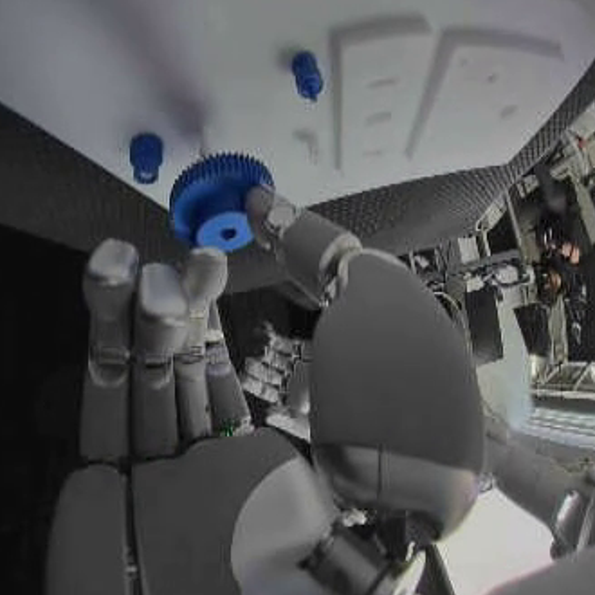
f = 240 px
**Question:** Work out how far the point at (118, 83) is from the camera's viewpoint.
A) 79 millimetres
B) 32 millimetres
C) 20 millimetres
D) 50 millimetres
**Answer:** A

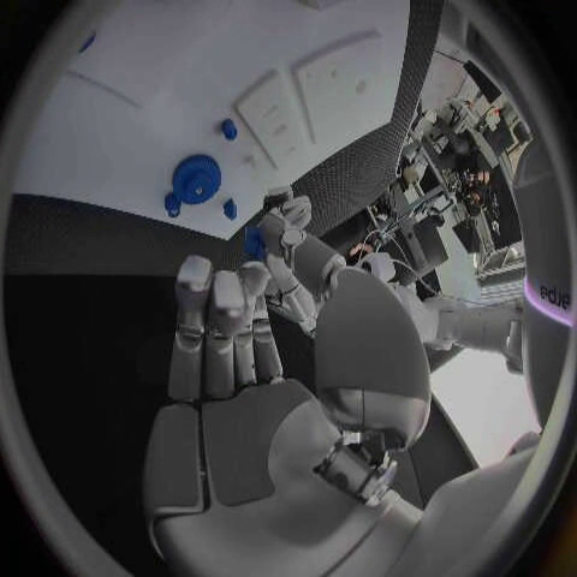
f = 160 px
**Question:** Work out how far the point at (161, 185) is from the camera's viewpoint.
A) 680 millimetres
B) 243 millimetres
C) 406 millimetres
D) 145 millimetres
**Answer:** D

